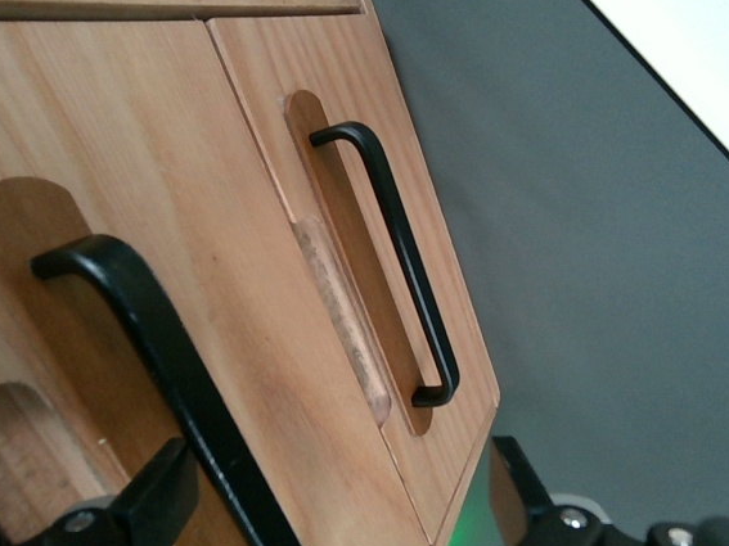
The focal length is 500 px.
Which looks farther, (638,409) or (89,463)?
(638,409)

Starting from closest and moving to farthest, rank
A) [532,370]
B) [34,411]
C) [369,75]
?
[34,411] < [369,75] < [532,370]

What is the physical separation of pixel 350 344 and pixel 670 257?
0.22 meters

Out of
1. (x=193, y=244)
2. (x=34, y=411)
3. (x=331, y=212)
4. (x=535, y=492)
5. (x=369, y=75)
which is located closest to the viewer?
(x=535, y=492)

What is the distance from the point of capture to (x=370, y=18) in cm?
32.7

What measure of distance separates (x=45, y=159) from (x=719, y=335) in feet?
1.25

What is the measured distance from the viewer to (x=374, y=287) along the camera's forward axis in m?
0.28

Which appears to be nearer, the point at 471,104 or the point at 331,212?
the point at 331,212

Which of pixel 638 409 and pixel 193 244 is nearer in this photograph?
pixel 193 244

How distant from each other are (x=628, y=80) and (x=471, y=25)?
10.1 centimetres

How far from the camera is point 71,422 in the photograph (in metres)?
0.14

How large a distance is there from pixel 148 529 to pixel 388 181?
17.7 centimetres

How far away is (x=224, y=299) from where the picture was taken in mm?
193

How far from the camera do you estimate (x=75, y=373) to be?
142 mm

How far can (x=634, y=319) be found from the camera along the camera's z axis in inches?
13.58

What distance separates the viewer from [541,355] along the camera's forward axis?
393mm

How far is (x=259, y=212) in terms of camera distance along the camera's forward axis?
0.708 feet

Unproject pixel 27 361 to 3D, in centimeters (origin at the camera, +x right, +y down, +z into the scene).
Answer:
(-9.0, 2.4, 13.2)

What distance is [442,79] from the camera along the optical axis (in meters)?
0.34

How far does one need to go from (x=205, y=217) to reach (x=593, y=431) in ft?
1.18

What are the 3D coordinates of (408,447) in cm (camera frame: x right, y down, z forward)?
(2.6, 10.3, 29.0)

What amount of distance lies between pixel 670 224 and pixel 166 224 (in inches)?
11.62

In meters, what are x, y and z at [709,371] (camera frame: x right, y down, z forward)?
(0.238, 0.068, 0.336)
